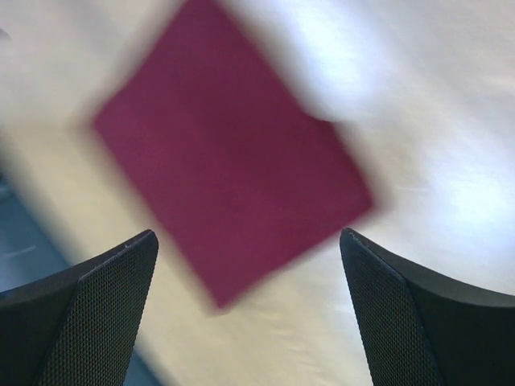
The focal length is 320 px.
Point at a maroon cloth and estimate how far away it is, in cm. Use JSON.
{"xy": [251, 180], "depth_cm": 31.4}
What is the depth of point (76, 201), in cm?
42.9
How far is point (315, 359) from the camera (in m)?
0.32
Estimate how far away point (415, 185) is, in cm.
25.6
